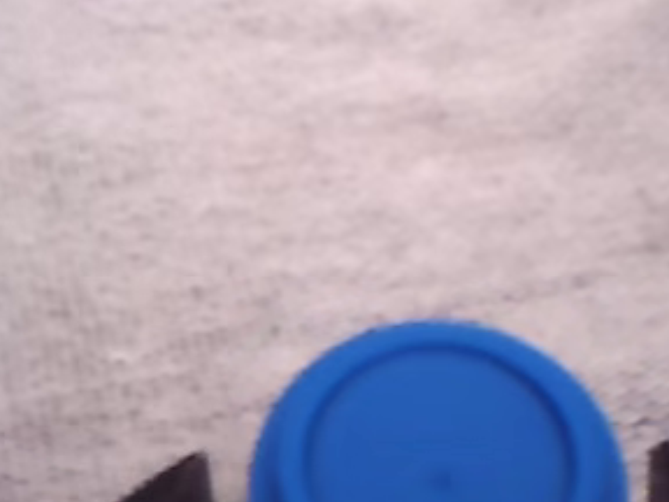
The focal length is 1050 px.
[request] The spot at pixel (x=600, y=38) is how far from the camera? Roughly is fine. Don't use digits.
[reply] Seven inches.
[request] Does the spot at pixel (x=193, y=456) sit beyond the 3 inches mark from the camera?
[reply] Yes.
[request] From where the camera sits, does the spot at pixel (x=300, y=33) lie nearer than the spot at pixel (x=226, y=421)?
[reply] No.
[request] please estimate depth for the spot at pixel (x=29, y=391)
Roughly is fine. Don't use digits.
[reply] Six inches.
[request] distance from camera to the spot at pixel (x=570, y=94)? Roughly is fine. Don't use digits.
[reply] Seven inches.
[request] What is the depth value of the spot at pixel (x=135, y=112)? Roughly is fine. Don't use digits.
[reply] Seven inches.
